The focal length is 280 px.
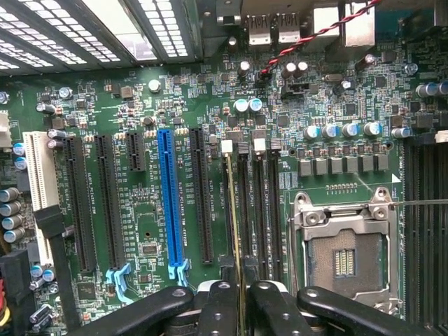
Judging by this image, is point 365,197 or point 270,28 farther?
point 365,197

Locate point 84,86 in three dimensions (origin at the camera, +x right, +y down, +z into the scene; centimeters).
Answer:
(-9.1, -5.6, 18.0)

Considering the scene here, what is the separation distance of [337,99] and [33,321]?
253 mm

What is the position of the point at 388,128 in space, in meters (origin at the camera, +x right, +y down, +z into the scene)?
(0.112, -0.029, 0.186)

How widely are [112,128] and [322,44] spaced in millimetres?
144

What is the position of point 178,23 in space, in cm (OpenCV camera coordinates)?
(-2.0, -6.7, 12.4)

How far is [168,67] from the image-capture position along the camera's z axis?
18.0 centimetres

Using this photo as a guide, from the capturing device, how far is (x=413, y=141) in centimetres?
17.8

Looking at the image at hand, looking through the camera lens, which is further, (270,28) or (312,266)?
(312,266)

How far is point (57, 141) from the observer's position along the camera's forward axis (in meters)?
0.17

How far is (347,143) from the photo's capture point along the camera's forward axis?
186 mm

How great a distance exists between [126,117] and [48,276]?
119mm

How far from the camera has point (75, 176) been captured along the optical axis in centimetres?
17.6

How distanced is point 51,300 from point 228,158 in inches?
6.33

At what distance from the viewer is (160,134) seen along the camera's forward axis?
0.571 ft

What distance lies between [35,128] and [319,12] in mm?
191

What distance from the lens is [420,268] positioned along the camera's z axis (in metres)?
0.19

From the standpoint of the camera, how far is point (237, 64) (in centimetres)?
18.1

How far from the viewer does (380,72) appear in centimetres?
18.3

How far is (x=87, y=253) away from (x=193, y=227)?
7.2cm
